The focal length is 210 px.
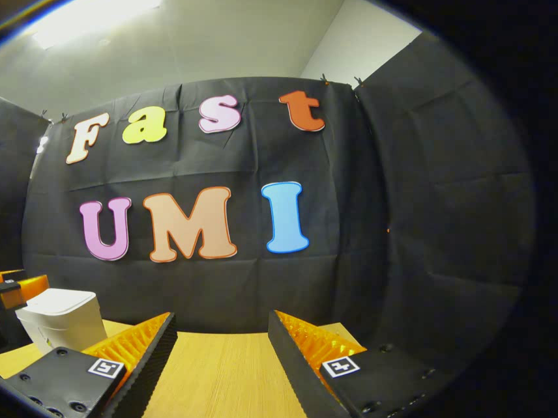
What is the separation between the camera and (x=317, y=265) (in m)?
0.797

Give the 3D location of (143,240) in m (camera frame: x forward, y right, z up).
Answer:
(0.716, -0.532, -0.131)

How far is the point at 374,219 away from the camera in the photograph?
34.95 inches

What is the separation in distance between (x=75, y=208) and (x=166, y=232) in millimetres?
506

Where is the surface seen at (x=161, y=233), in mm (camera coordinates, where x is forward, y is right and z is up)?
(729, -448, -98)

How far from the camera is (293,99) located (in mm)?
965

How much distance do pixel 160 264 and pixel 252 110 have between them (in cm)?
86.6

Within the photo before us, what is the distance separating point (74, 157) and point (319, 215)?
1.213 metres

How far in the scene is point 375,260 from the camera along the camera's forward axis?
853mm

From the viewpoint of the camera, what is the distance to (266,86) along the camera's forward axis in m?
0.965

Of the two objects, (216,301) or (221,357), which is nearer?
(221,357)

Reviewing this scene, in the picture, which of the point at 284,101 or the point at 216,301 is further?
the point at 284,101

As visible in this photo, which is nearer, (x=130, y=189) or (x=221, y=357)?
(x=221, y=357)

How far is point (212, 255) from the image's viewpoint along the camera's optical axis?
0.745 m

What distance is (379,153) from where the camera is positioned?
0.975 m

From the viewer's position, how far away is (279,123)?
907 mm

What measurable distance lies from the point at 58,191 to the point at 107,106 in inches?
25.41

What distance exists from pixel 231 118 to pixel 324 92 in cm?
56.7

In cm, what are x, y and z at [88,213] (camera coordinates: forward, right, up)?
(66.7, -82.0, 1.1)

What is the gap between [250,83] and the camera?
0.958m

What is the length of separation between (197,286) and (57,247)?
0.730 meters
